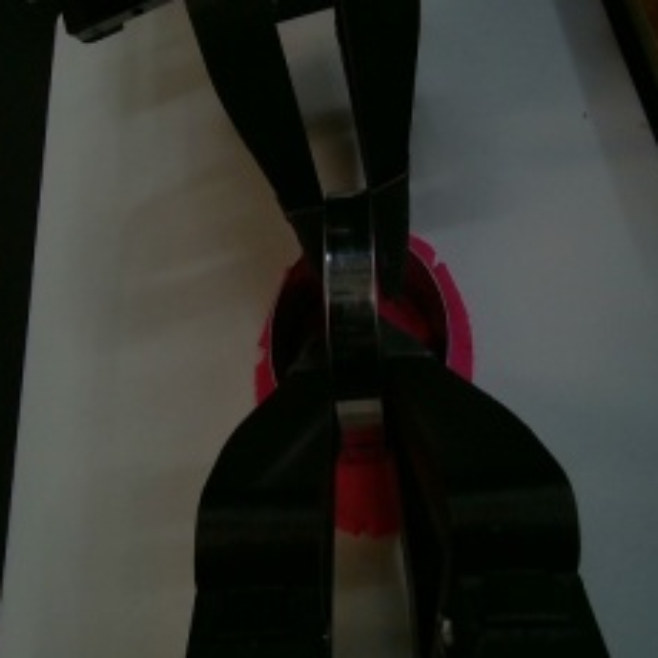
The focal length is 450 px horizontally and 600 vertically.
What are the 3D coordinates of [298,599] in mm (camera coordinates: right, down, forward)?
(-5, 31, 70)

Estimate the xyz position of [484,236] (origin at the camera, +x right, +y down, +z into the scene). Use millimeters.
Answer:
(63, -28, 180)

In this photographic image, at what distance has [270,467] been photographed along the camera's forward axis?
0.080m

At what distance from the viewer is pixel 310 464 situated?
81 millimetres

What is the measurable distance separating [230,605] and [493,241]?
148 mm

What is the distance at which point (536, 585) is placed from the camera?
0.070 m

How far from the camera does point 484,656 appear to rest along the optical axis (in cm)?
6.4

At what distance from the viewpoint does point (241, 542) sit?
0.232ft

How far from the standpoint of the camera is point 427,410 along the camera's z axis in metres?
0.094

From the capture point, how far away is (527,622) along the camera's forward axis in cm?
6.7

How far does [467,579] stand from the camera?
0.071 m

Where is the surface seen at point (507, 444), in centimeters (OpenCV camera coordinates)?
(3.2, 1.6, 8.1)

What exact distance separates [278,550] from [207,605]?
13mm

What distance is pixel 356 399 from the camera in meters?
0.109
